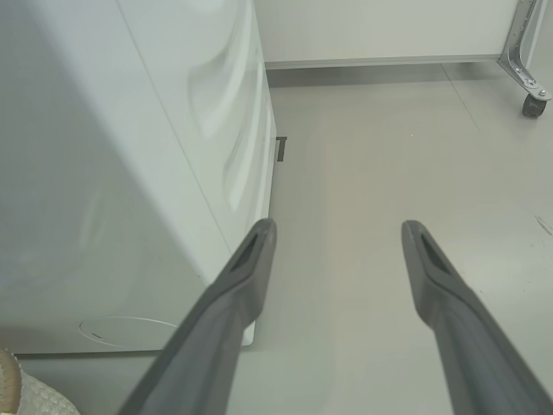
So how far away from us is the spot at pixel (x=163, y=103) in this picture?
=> About 19.8 cm from the camera.
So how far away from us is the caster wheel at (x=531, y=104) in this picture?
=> About 60.5 cm from the camera.
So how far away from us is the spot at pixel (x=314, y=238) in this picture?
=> About 49.5 cm from the camera.
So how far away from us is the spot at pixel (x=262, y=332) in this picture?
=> About 41.4 cm from the camera.
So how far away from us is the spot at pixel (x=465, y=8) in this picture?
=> About 60.9 cm from the camera.
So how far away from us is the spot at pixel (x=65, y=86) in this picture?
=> About 13.7 cm from the camera.
